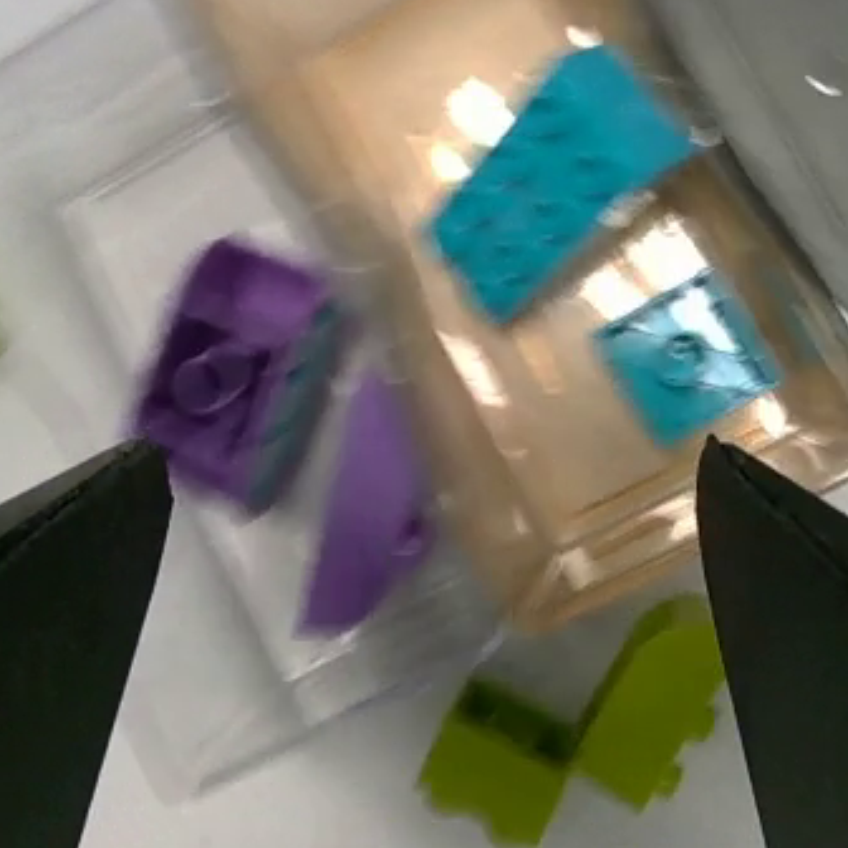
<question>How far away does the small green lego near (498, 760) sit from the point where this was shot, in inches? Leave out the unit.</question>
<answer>9.0</answer>
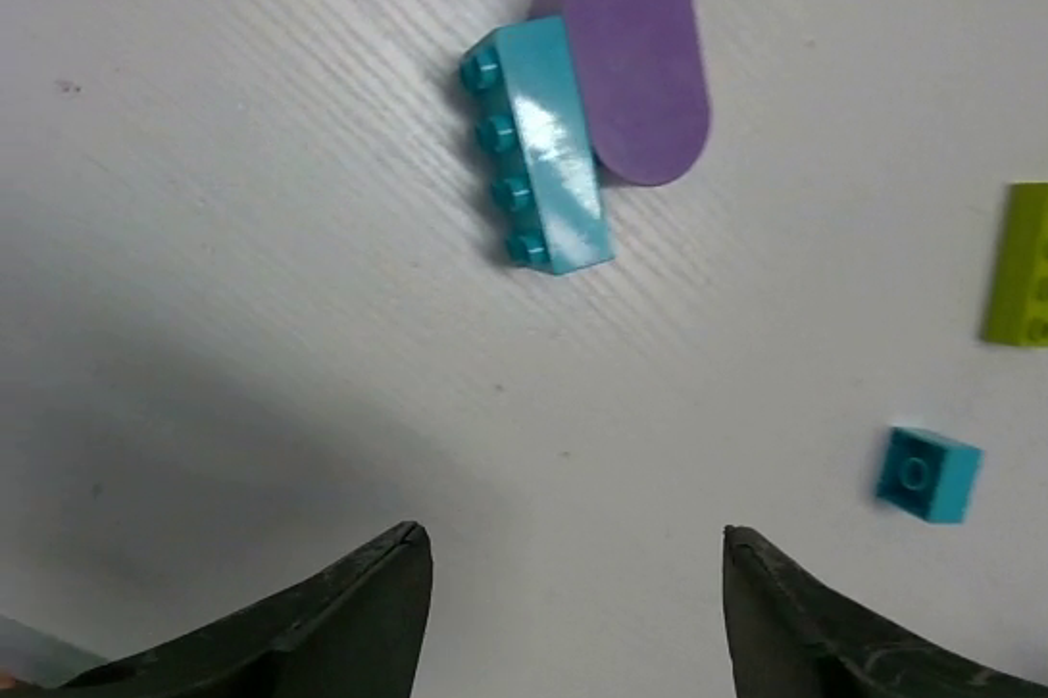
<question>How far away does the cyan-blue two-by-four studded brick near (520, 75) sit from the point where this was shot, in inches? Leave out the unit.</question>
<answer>7.6</answer>
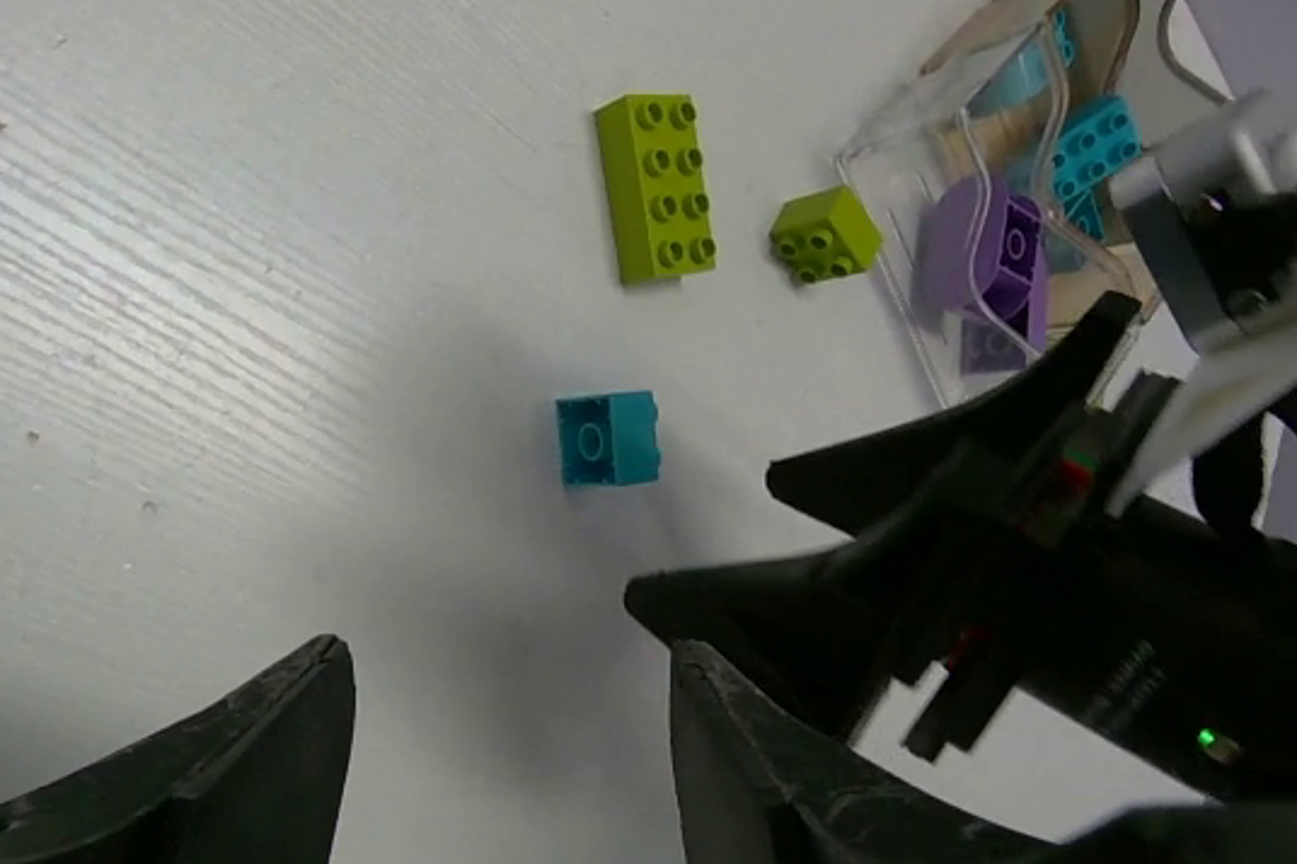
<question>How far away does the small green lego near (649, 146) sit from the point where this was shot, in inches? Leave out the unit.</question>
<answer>13.2</answer>
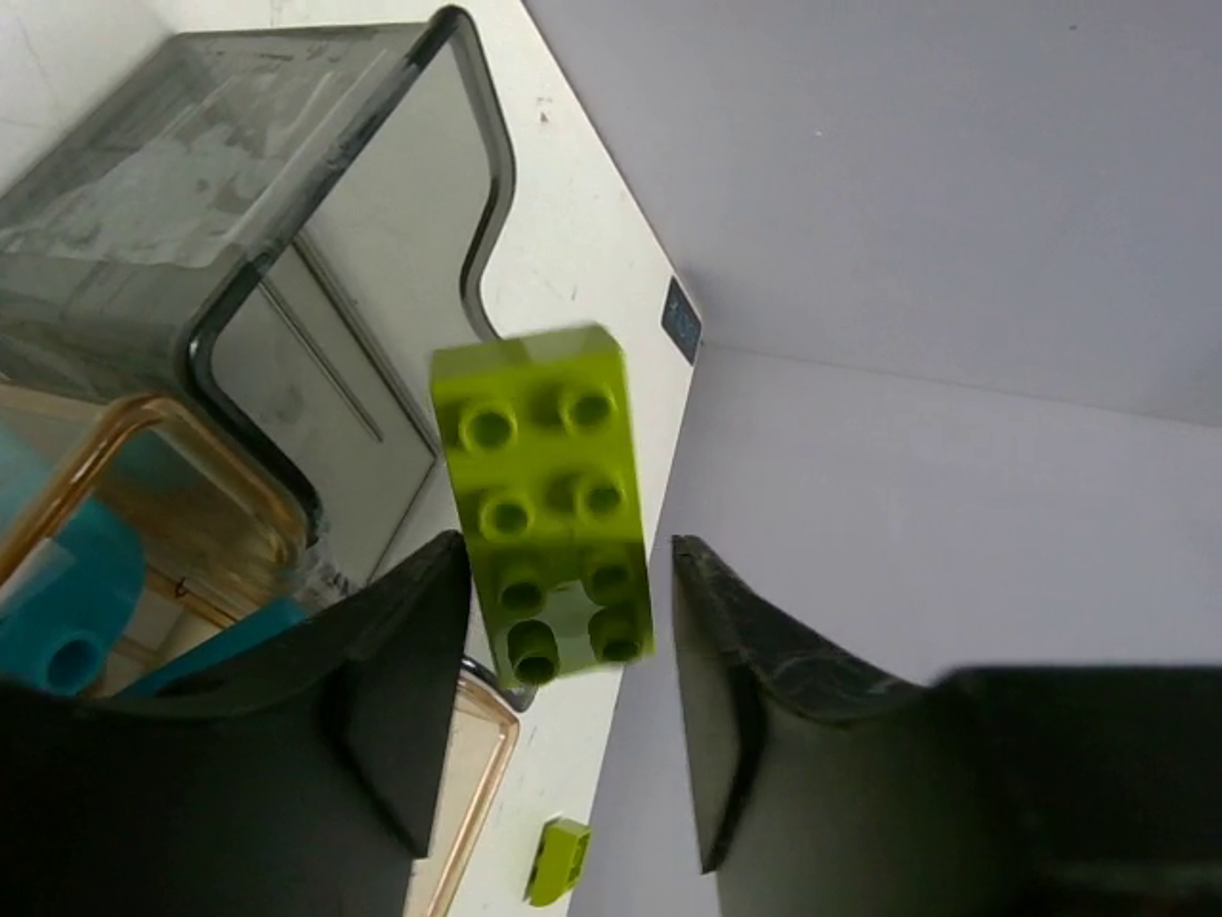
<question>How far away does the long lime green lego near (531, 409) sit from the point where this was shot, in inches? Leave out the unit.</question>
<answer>4.5</answer>
